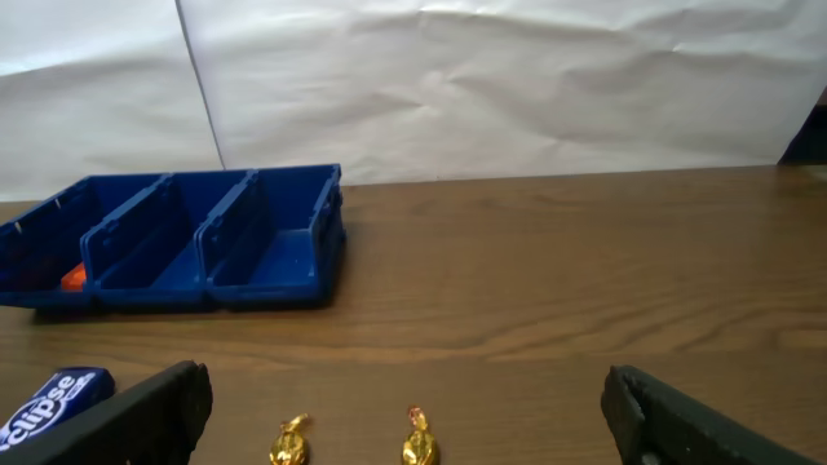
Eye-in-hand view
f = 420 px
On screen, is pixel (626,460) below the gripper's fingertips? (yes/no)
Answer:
yes
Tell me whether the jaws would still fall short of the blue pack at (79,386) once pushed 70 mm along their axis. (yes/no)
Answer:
yes
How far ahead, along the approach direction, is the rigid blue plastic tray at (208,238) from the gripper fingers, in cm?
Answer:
23.8 cm
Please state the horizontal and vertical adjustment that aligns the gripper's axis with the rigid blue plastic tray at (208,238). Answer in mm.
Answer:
177 mm left, 97 mm down
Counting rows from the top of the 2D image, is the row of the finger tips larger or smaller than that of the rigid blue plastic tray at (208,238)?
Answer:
larger
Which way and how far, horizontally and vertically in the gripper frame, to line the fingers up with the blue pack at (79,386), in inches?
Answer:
9.0 in left, 6.0 in down
